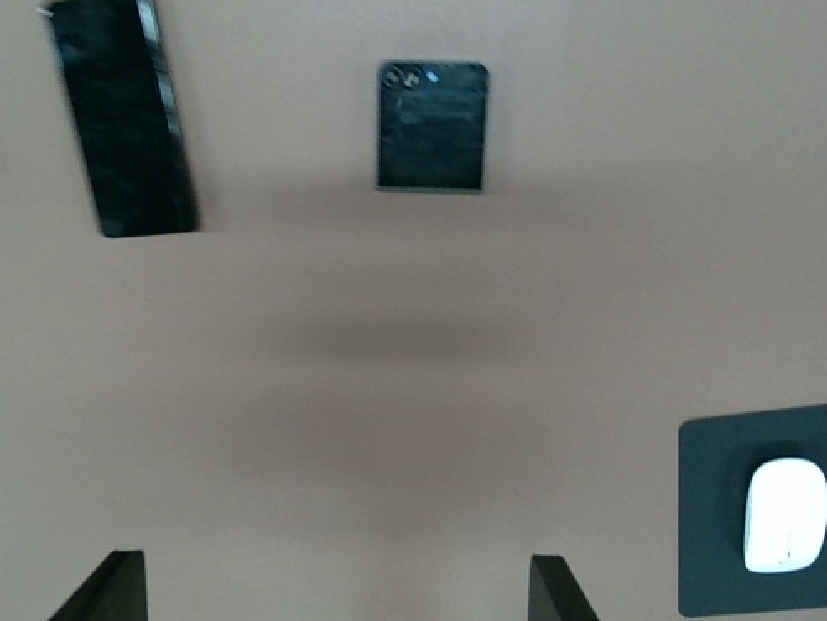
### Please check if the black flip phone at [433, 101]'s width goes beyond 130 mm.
nope

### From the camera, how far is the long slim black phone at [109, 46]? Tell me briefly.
It's about 418 mm away.

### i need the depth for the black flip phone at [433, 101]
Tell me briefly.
The black flip phone at [433, 101] sits about 420 mm away.

